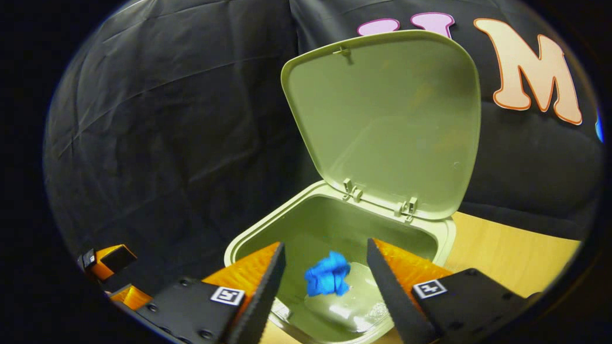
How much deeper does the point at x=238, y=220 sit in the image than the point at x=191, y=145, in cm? 20 centimetres
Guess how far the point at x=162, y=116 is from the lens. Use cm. 54 centimetres
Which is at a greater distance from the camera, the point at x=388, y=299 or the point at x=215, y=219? The point at x=215, y=219
